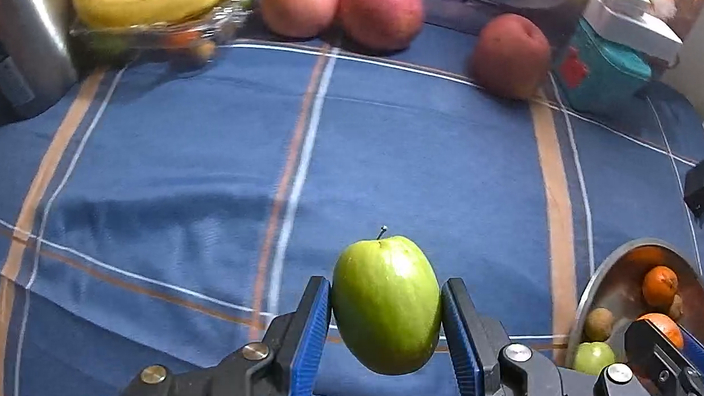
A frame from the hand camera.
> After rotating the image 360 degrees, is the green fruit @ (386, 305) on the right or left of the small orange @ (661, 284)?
Left
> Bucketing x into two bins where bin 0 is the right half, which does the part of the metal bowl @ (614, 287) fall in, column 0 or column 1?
Column 0
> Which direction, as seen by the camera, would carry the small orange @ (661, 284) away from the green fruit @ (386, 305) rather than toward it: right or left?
Right
